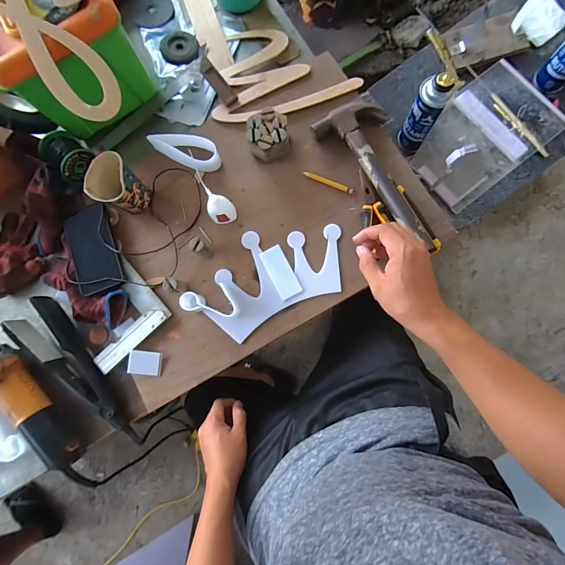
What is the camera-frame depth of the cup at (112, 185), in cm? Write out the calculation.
Edge pixels: (84, 175), (150, 197)
True size across the line of sight ~ 12.0 cm
Size in pixels = sqrt((150 - 84)**2 + (197 - 175)**2) = 70 px
Focal length ~ 320 px
Depth = focal length * true size / size in pixels = 320 * 12.0 / 70 = 54.9 cm
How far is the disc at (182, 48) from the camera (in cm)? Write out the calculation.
Edge pixels: (159, 47), (199, 47)
True size across the line of sight ~ 8.2 cm
Size in pixels = 199 - 159 = 40 px
Depth = focal length * true size / size in pixels = 320 * 8.2 / 40 = 65.6 cm
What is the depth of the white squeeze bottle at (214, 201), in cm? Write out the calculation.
Edge pixels: (196, 176), (237, 217)
True size across the line of sight ~ 9.5 cm
Size in pixels = sqrt((237 - 196)**2 + (217 - 176)**2) = 58 px
Depth = focal length * true size / size in pixels = 320 * 9.5 / 58 = 52.4 cm
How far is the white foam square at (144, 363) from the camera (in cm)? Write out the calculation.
Edge pixels: (127, 361), (162, 365)
True size across the line of sight ~ 5.9 cm
Size in pixels = sqrt((162 - 127)**2 + (365 - 361)**2) = 35 px
Depth = focal length * true size / size in pixels = 320 * 5.9 / 35 = 53.9 cm
